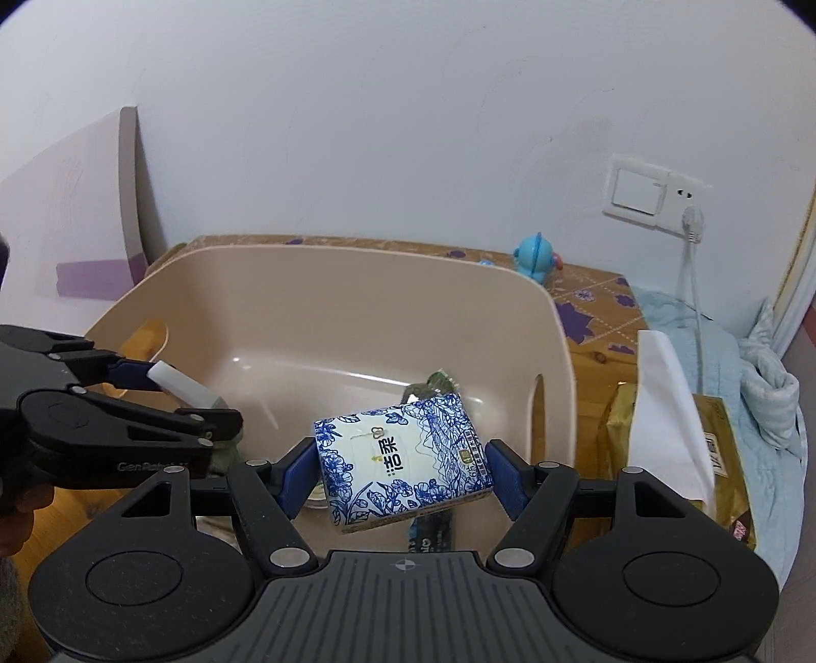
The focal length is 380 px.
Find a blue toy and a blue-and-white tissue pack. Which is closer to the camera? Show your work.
Blue toy: at (534, 254), depth ≈ 41.9 cm
Blue-and-white tissue pack: at (403, 459), depth ≈ 12.8 cm
Compare the depths: 12.8 < 41.9
Closer to the camera: blue-and-white tissue pack
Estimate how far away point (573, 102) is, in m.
0.369
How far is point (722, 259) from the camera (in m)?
0.432
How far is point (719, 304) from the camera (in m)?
0.477
